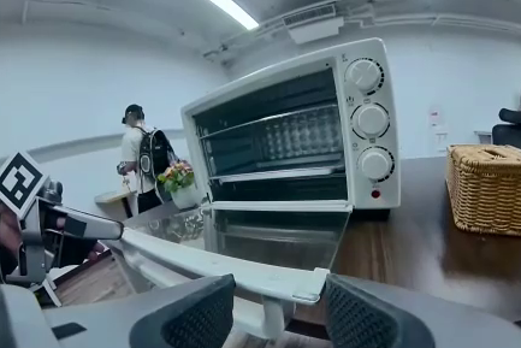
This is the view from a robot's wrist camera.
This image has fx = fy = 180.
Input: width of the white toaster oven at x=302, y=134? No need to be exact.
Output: About 25 cm
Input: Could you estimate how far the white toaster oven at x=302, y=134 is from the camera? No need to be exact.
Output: About 52 cm
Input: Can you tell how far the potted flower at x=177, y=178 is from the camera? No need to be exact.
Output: About 50 cm
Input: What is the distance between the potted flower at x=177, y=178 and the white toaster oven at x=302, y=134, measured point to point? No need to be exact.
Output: About 39 cm
